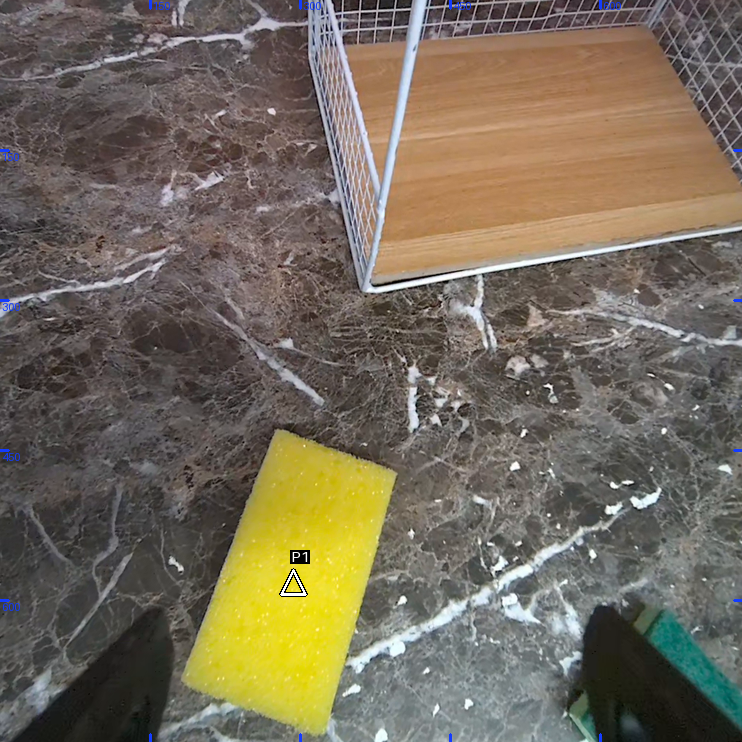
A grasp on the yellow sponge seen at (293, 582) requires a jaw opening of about 6.8 centimetres.
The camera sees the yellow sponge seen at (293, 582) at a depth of 23.6 centimetres.
